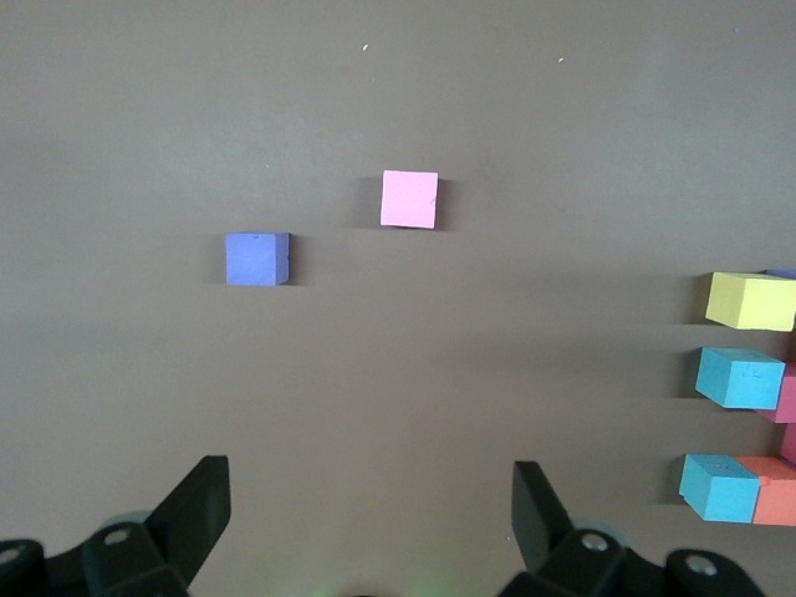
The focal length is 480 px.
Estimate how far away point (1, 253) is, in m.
0.62
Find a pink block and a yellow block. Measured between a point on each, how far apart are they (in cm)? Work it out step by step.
Pink block: pixel (407, 192), depth ~ 52.8 cm
Yellow block: pixel (748, 301), depth ~ 53.9 cm
Gap in the image plane ~ 40.3 cm
Depth gap = 53.9 - 52.8 = 1.1 cm
Straight-line distance = sqrt(gap in the image plane**2 + depth gap**2) = sqrt(40.3**2 + 1.1**2) = 40.3 cm
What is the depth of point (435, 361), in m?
0.63
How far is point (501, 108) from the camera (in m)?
0.57
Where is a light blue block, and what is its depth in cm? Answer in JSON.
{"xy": [739, 378], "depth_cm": 56.0}
